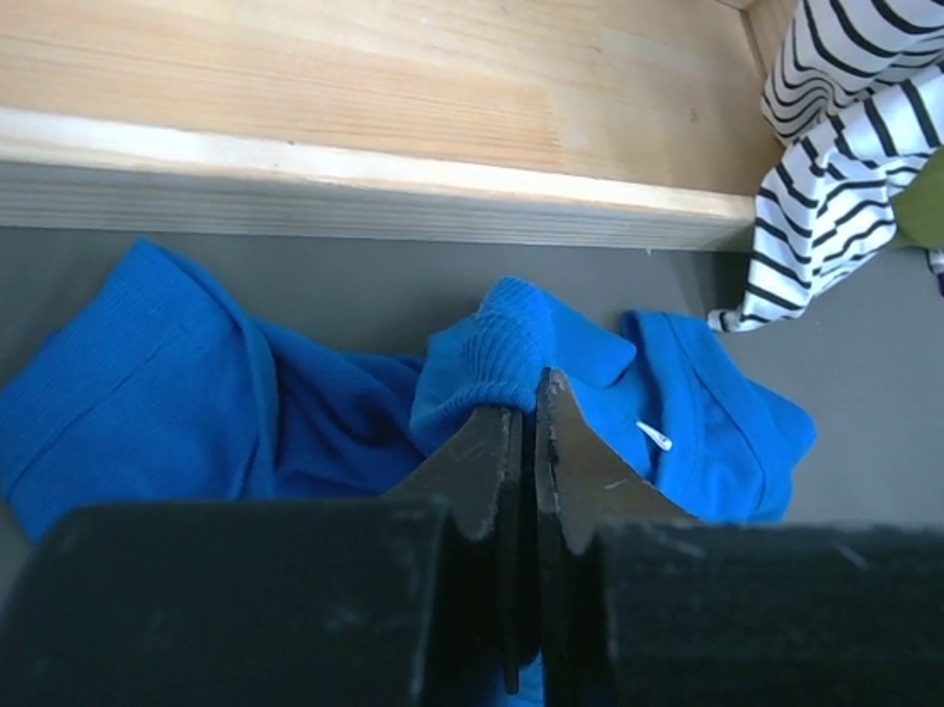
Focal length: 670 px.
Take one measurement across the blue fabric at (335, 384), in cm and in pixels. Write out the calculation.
True size ≈ 30.8 cm
Edges: (0, 393), (741, 374)
Size in pixels = √((741 - 0)² + (393 - 374)²) = 741 px
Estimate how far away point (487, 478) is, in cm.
8.6
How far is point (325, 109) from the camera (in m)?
0.298
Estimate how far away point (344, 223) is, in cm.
27.4
